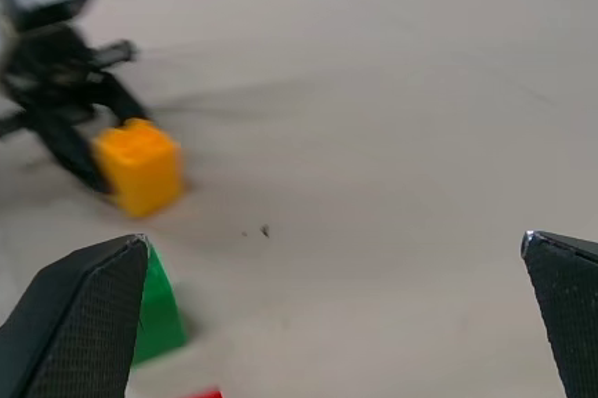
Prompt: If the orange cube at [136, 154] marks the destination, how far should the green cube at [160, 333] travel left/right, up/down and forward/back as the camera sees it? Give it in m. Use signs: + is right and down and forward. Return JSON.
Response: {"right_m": -0.027, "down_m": -0.076, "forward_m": 0.065}

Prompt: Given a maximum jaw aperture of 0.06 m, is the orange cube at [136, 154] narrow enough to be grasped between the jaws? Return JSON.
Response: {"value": true}

